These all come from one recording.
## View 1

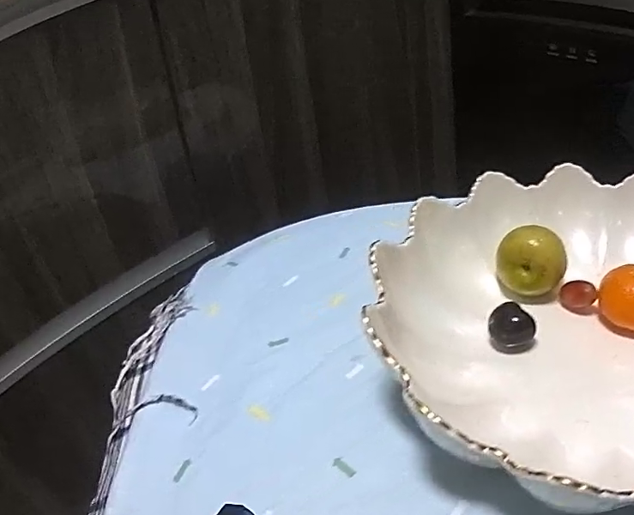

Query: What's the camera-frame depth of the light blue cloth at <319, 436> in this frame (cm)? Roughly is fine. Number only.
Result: 28
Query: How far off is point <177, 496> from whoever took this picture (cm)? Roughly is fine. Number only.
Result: 26
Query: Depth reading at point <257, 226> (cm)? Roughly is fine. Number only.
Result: 70
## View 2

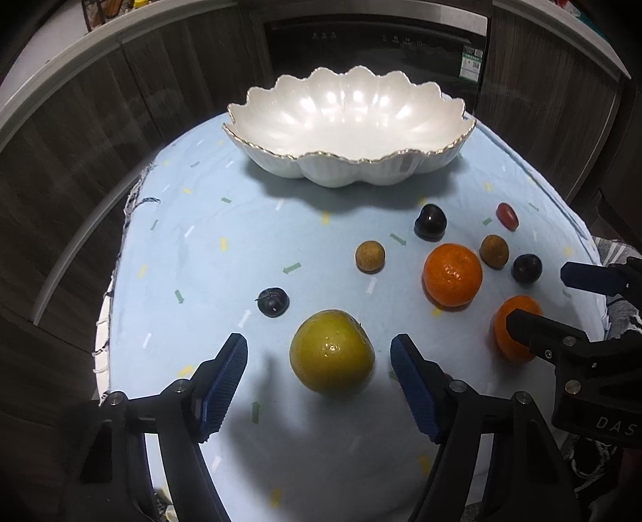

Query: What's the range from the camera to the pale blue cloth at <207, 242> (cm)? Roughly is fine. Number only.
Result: 21
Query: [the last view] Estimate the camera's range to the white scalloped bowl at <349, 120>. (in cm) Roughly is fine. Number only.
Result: 30
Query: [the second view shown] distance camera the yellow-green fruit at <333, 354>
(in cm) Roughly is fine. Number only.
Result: 11
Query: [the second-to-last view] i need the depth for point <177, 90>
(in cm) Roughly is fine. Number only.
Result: 56
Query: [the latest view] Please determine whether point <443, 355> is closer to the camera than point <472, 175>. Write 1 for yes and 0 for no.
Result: 1
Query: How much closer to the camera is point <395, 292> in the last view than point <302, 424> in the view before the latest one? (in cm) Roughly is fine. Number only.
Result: 12
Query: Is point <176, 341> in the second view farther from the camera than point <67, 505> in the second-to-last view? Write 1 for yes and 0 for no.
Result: 0
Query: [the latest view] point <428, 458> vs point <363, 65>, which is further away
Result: point <363, 65>
